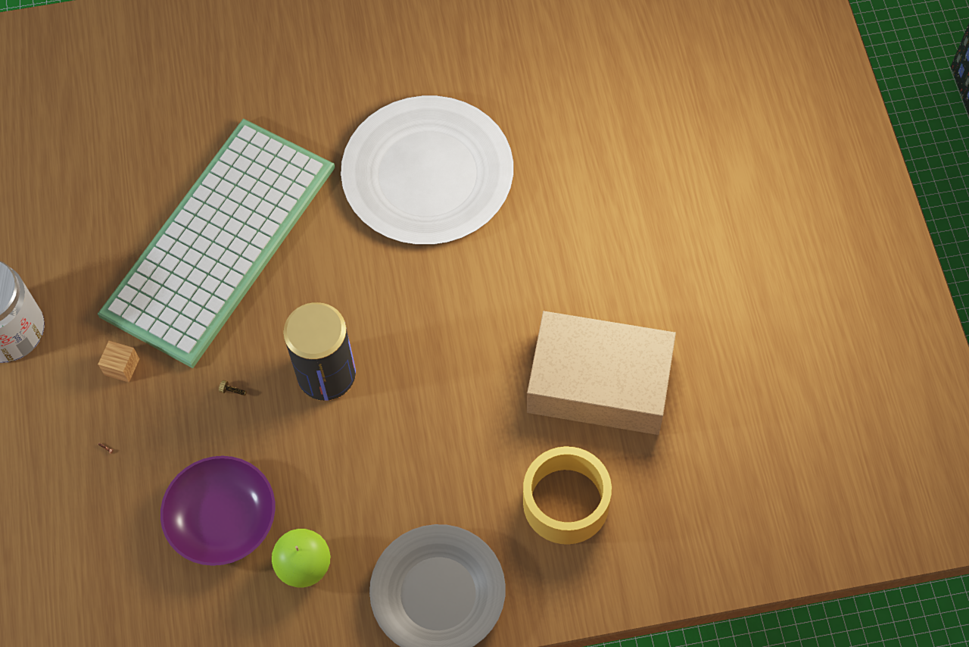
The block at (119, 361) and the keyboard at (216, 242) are 0.18 m apart.
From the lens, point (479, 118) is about 1.92 m away.
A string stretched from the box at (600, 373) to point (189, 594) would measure 0.50 m.
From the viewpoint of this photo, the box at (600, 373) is 1.73 m away.
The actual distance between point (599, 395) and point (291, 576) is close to 0.38 m.
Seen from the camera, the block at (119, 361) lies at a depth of 1.78 m.
